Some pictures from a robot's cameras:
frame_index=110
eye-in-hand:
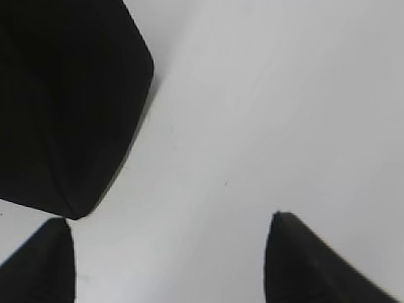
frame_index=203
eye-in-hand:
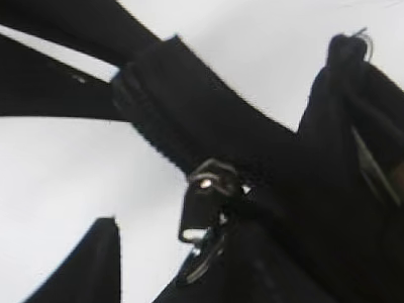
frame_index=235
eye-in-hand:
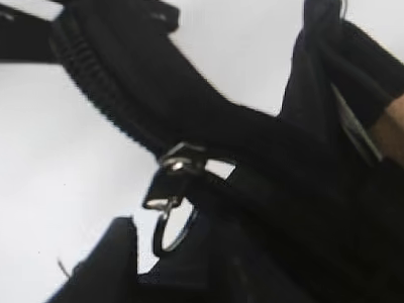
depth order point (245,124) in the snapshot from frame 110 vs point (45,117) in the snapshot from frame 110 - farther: Point (245,124) in the snapshot from frame 110
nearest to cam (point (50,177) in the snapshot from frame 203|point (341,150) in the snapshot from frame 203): Point (341,150) in the snapshot from frame 203
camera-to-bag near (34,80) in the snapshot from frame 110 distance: 27 cm
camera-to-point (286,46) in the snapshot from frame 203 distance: 31 cm
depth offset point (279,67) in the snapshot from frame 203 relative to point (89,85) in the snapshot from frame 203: 20 cm
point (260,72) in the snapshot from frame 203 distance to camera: 31 cm
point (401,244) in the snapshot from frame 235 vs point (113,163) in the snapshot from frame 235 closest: Point (401,244) in the snapshot from frame 235
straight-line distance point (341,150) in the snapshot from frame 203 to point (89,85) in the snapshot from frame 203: 6 cm
